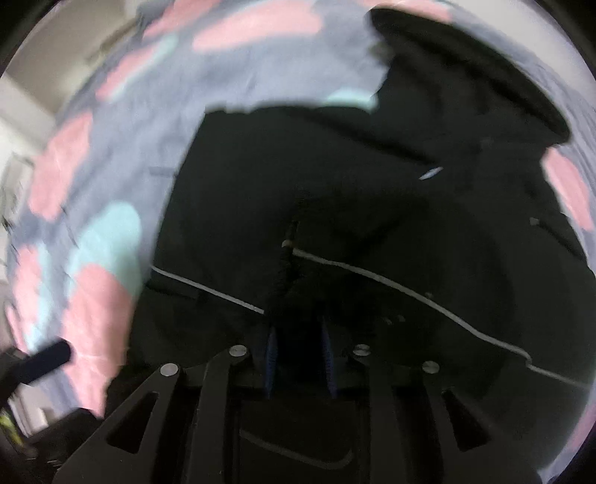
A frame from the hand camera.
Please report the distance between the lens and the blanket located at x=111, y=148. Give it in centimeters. approx. 25.5 cm
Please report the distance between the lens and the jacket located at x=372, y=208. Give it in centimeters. approx. 16.2 cm
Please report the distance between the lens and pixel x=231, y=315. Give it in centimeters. approx. 16.9 cm
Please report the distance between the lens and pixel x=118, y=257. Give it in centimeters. approx. 20.1 cm
